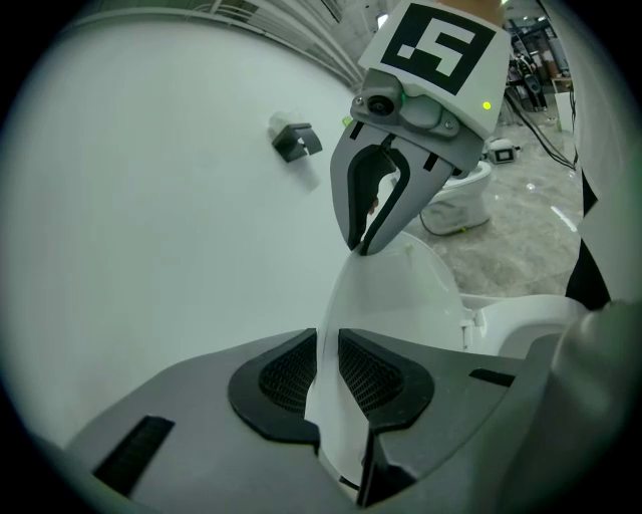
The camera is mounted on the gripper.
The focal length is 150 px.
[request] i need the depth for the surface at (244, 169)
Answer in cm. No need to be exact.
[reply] 38
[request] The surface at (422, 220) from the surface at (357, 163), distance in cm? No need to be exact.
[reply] 119
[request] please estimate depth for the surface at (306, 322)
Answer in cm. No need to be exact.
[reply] 43
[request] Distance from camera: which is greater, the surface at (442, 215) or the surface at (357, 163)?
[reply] surface at (442, 215)
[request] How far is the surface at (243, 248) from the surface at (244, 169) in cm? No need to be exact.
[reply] 24
